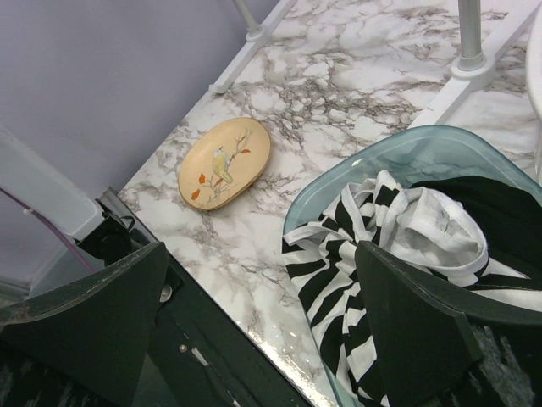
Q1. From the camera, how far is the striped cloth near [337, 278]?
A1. 336 millimetres

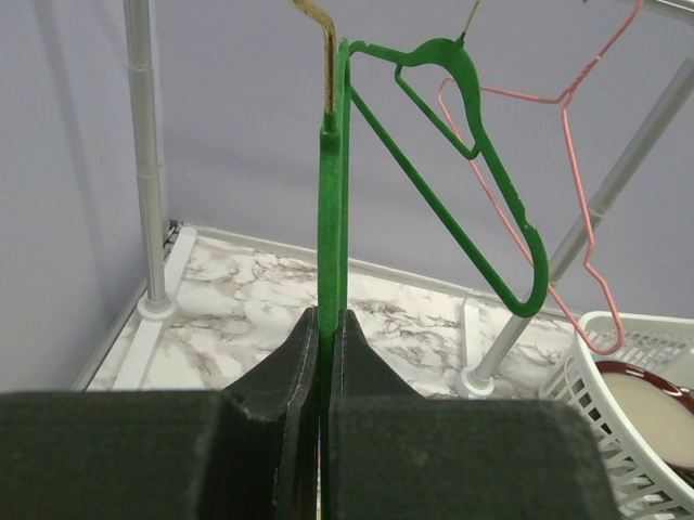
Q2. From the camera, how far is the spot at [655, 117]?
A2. 384 millimetres

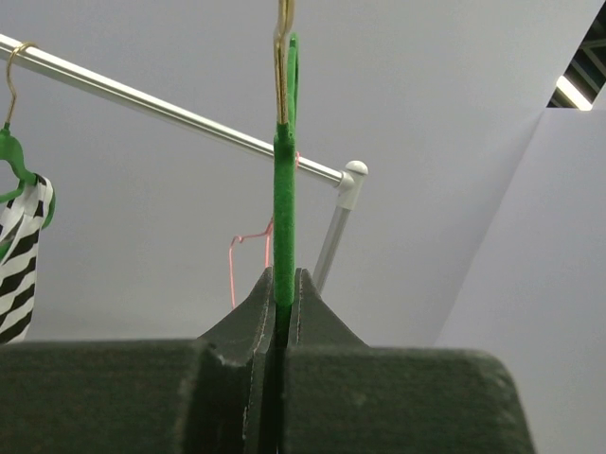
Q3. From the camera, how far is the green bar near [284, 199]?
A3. 107 millimetres

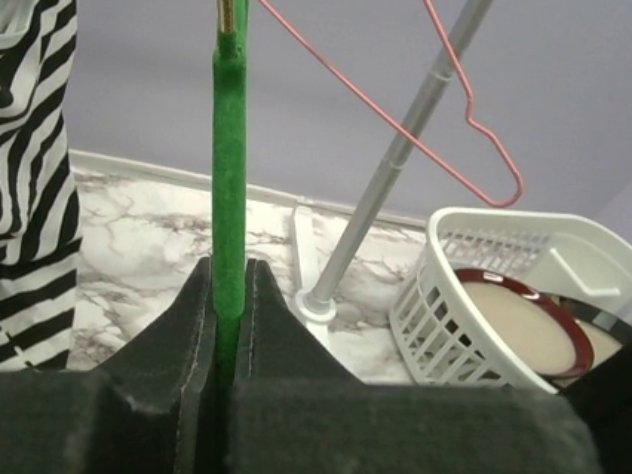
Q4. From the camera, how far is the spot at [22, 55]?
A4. 437 millimetres

